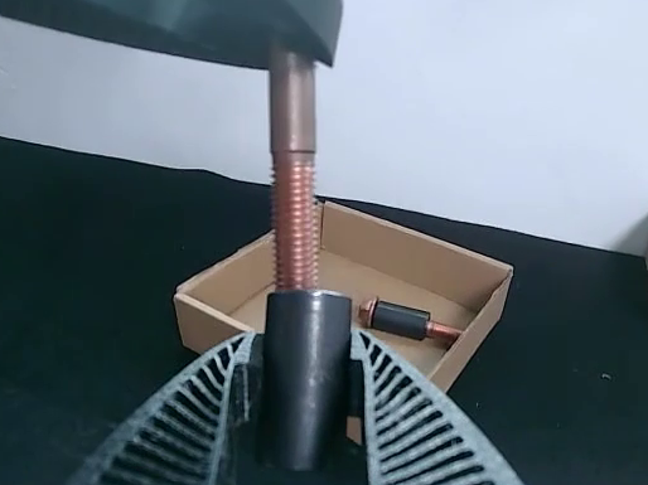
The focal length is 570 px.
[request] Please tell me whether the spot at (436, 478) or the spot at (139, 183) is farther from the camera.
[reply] The spot at (139, 183).
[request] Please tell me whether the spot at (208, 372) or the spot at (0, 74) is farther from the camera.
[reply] The spot at (0, 74).
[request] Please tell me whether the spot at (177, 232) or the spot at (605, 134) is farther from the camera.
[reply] The spot at (177, 232).
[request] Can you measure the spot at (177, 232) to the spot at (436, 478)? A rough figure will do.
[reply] 19 inches.
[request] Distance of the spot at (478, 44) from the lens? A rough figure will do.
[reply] 18 inches.
